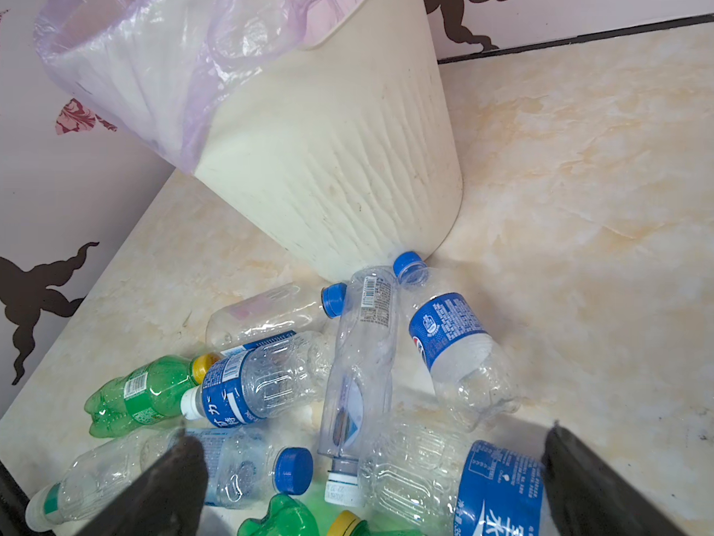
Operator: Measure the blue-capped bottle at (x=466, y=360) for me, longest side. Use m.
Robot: Around 0.149 metres.
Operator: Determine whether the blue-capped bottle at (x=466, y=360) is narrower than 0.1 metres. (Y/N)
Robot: Y.
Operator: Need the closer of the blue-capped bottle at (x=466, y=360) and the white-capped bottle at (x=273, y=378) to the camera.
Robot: The blue-capped bottle.
